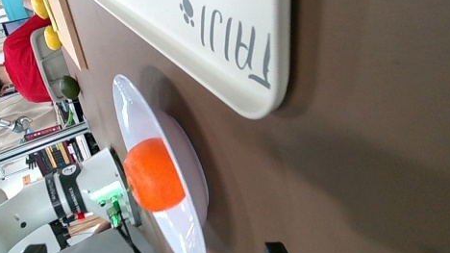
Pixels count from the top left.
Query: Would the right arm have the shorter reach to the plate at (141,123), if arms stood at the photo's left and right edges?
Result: no
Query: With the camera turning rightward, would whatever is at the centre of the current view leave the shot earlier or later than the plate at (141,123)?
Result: later
